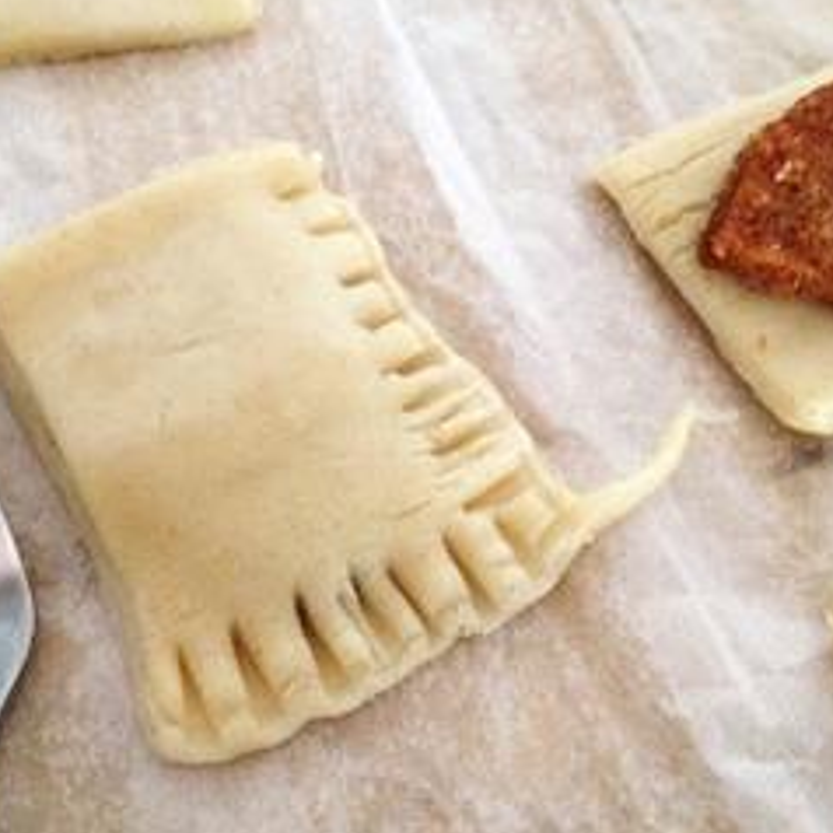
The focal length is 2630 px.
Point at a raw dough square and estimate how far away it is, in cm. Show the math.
Pixel: (274, 449)
Opposite edges: (71, 225), (442, 645)
Size in pixels = sqrt((442 - 71)**2 + (645 - 225)**2) = 560 px
Actual size ~ 4.9 cm
Distance = focal length * actual size / size in pixels = 2630 * 4.9 / 560 = 23.0 cm
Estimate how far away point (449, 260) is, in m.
0.253
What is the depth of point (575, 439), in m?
0.241
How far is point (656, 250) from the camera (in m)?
0.248
